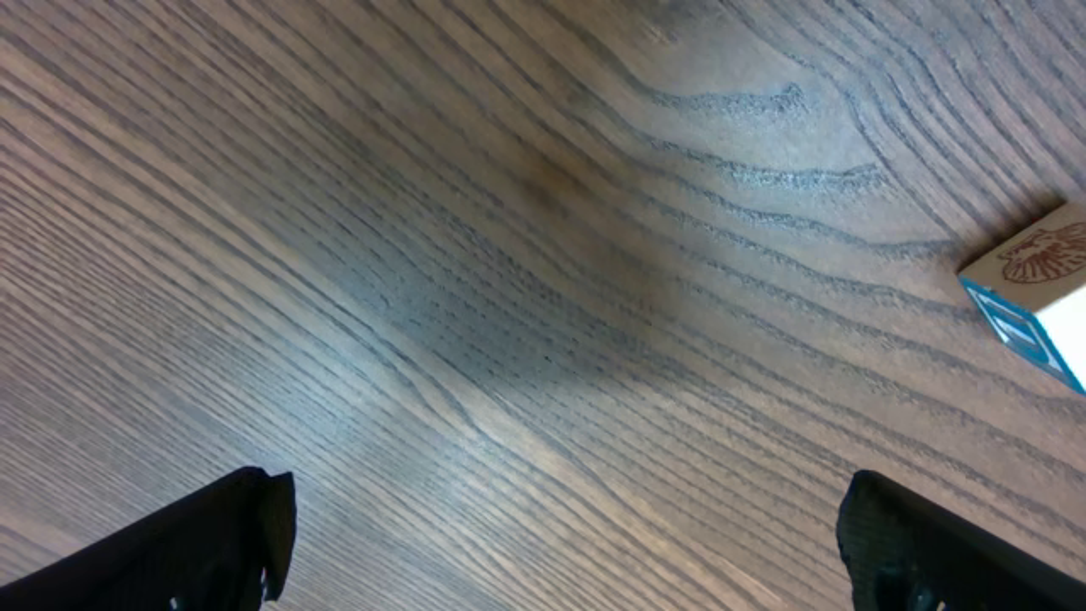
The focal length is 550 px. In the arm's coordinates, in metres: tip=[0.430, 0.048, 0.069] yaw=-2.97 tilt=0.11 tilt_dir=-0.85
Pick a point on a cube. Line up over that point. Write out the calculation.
Cube: pixel (1024, 282)
Where the gripper would land: (555, 331)
Gap right in the image: about 0.112 m
Gap up in the image: about 0.026 m
Image right, in the arm's axes = (cos(yaw), sin(yaw)) = (cos(-2.97), sin(-2.97)) = (-0.985, -0.171)
Image up, in the arm's axes = (-sin(yaw), cos(yaw)) = (0.171, -0.985)
Move = gap right * image right + gap up * image up = 0.112 * (-0.985, -0.171) + 0.026 * (0.171, -0.985) = (-0.106, -0.045) m
Goal = tip + move = (0.430, 0.048) + (-0.106, -0.045) = (0.324, 0.003) m
Distance to move = sqrt((-0.106)^2 + (-0.045)^2) = 0.115 m
Lined up already (within 0.02 m)? 0.115 >= 0.02, so no
